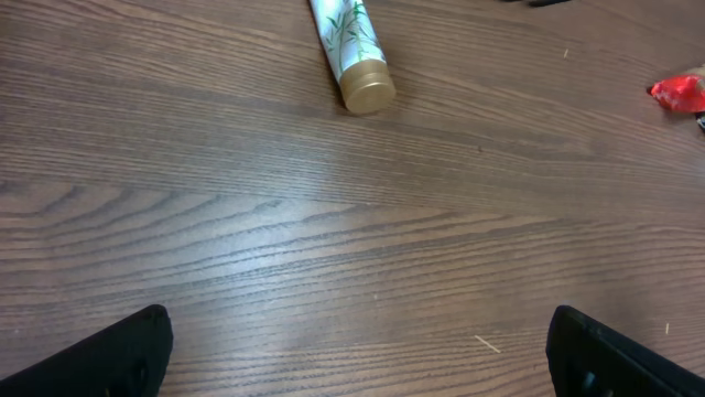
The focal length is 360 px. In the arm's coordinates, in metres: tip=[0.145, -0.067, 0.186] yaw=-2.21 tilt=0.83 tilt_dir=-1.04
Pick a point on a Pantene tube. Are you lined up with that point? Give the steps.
Pantene tube: pixel (346, 32)
Going straight down, the gripper lands at: (250, 312)
Gap right in the picture ≈ 0.061 m
Gap up in the picture ≈ 0.248 m
Picture right, in the arm's axes = (cos(yaw), sin(yaw)) = (cos(-2.21), sin(-2.21)) = (-0.597, -0.803)
Picture up, in the arm's axes = (-sin(yaw), cos(yaw)) = (0.803, -0.597)
Move = gap right × picture right + gap up × picture up = 0.061 × (-0.597, -0.803) + 0.248 × (0.803, -0.597) = (0.163, -0.197) m
Target = tip + move = (0.145, -0.067) + (0.163, -0.197) = (0.308, -0.264) m
Length of the move = √(0.163² + (-0.197)²) = 0.256 m
Lined up (within 0.02 m)? 0.256 ≥ 0.02, so no
